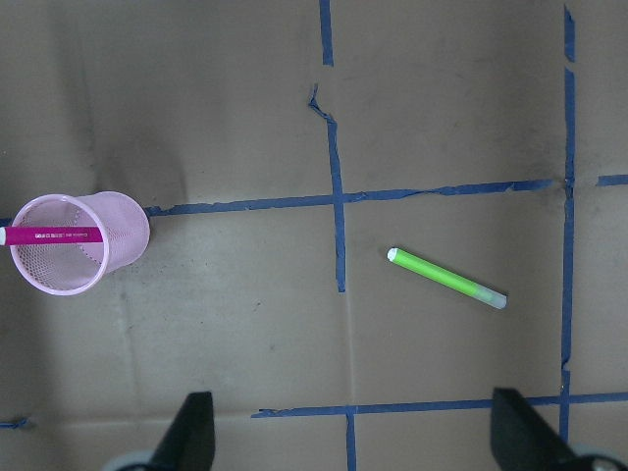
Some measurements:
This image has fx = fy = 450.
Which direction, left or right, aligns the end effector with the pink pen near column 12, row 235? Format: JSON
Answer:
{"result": "left"}
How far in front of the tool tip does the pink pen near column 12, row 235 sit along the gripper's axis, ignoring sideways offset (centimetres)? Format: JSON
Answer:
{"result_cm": 22.9}
